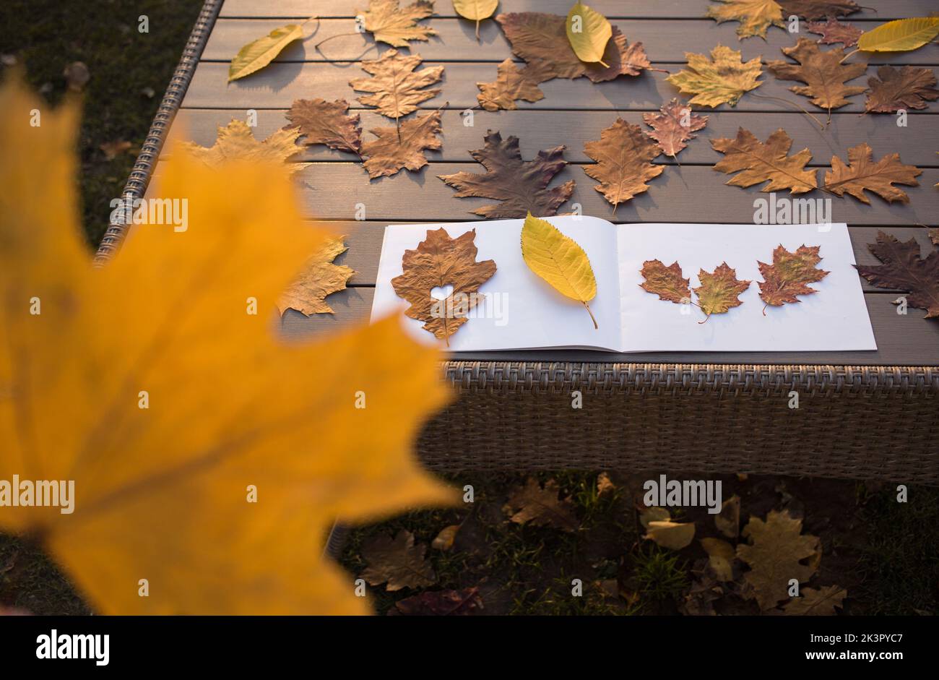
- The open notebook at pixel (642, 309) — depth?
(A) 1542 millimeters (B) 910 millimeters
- B
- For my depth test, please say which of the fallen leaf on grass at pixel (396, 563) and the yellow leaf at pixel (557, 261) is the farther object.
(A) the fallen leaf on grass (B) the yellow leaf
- A
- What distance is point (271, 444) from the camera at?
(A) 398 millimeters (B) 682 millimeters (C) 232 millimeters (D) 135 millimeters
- A
